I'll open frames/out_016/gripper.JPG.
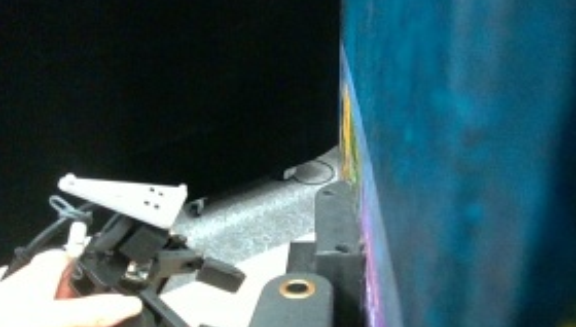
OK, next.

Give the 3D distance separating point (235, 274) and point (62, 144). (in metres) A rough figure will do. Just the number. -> 1.01
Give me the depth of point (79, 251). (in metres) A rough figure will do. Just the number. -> 0.32
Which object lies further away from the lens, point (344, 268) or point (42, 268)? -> point (42, 268)
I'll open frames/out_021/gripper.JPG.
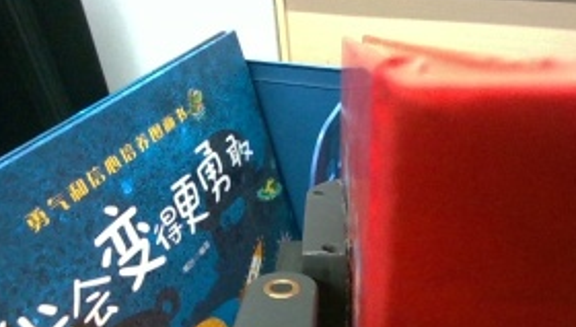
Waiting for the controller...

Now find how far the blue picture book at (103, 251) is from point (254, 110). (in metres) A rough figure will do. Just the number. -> 0.13
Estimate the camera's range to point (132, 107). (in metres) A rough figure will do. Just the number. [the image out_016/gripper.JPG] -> 1.30
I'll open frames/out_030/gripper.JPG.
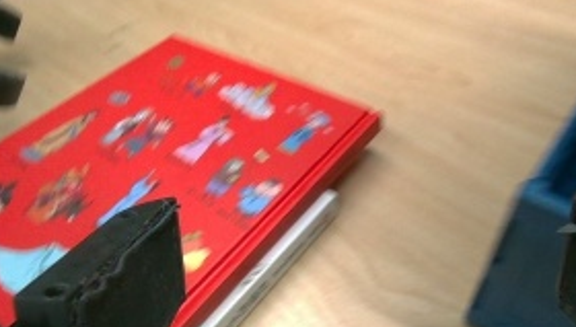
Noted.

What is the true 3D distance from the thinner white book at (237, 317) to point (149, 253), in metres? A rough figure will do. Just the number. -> 0.13
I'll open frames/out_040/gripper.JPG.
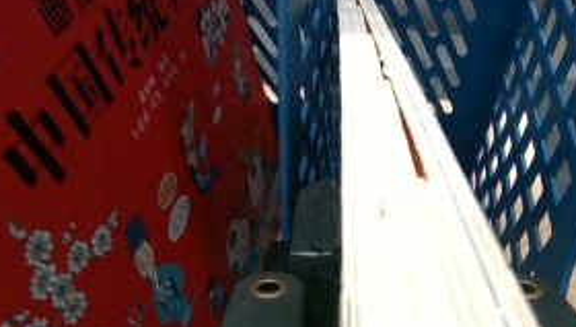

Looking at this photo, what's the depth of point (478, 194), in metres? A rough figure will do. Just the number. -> 0.23
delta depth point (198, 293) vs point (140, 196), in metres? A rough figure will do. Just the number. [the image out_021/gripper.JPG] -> 0.03
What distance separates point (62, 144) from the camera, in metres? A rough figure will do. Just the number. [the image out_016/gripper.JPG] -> 1.25
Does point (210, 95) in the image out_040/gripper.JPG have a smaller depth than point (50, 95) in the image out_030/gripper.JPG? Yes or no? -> yes
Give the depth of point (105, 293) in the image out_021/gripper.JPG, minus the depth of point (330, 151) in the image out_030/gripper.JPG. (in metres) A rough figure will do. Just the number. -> -0.04
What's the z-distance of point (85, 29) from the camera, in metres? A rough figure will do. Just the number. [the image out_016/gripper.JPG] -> 1.16
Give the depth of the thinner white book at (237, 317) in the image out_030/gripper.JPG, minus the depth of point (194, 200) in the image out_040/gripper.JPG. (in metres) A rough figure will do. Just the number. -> 0.03
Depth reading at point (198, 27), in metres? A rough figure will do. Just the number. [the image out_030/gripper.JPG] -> 0.39
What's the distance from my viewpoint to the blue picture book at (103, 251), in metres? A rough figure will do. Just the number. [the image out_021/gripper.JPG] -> 0.19
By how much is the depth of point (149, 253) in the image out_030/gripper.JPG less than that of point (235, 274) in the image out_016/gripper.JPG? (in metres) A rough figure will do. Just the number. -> 0.33
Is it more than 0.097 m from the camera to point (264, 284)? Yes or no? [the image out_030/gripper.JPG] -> yes
